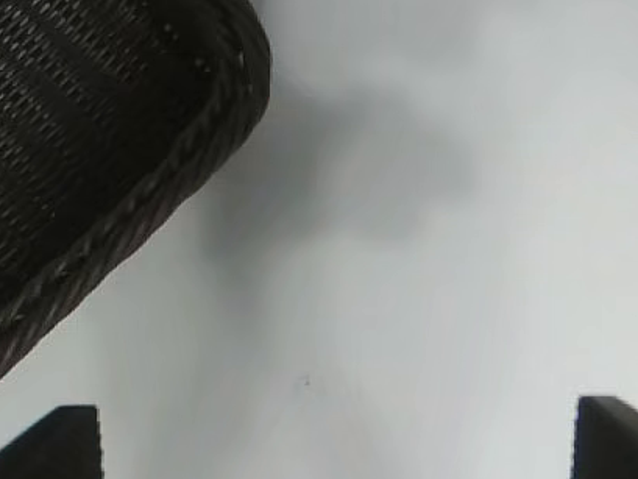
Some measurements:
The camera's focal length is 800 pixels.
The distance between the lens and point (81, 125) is 34.8 cm.
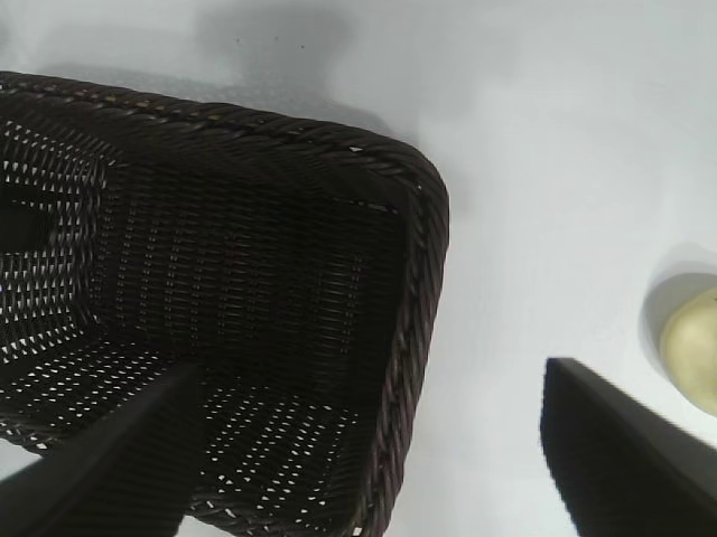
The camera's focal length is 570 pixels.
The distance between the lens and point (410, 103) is 34.5 cm.
